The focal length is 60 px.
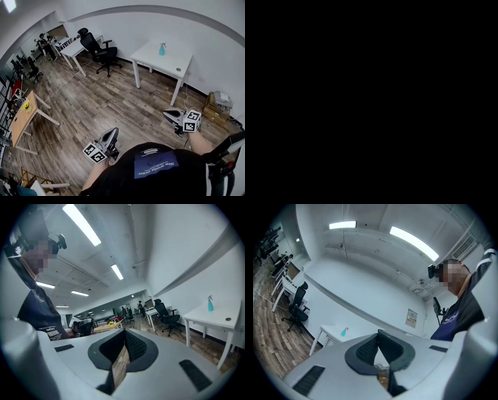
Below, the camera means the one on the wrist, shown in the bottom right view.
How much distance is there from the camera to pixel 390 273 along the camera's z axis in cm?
198.0

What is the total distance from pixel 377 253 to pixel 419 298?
7.997 feet

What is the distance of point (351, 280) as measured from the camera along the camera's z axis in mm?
1686

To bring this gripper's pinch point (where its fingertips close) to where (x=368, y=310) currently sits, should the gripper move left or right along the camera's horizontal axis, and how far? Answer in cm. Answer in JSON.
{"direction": "left", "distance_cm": 21.0}

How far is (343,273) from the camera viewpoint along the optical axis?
1.71 meters

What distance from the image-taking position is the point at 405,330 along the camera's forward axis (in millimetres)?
1468

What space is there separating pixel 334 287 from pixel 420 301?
3184mm

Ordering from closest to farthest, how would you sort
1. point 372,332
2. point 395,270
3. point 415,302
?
point 372,332 < point 395,270 < point 415,302

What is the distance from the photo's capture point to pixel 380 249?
5.051 feet

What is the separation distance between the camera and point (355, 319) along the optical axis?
4.685ft

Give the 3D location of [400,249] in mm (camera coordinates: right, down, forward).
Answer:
(737, -1569, 1336)

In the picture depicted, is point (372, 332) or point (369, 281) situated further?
point (369, 281)

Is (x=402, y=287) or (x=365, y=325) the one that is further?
(x=402, y=287)

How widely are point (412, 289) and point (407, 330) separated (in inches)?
61.22

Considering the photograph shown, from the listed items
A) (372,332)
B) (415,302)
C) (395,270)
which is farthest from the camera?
(415,302)

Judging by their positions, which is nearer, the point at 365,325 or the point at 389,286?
the point at 365,325

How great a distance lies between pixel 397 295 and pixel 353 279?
1.55 m

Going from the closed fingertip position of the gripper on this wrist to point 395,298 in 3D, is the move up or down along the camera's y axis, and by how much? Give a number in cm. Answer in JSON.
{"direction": "up", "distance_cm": 14.2}

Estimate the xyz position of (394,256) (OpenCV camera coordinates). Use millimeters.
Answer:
(572, -1501, 1582)

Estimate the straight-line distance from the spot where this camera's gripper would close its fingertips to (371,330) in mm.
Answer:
1495

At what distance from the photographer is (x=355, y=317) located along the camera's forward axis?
4.783 ft

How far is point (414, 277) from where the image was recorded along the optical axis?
5.838 feet

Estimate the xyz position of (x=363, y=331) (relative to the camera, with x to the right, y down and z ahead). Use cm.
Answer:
(-33.1, 77.4, 136.1)

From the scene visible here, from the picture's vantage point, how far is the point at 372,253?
1727 millimetres

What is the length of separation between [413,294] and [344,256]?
3385 millimetres

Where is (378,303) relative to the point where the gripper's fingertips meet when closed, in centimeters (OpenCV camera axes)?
(2.6, -0.2, 148.1)

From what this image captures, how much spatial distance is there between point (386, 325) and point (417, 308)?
133.9cm
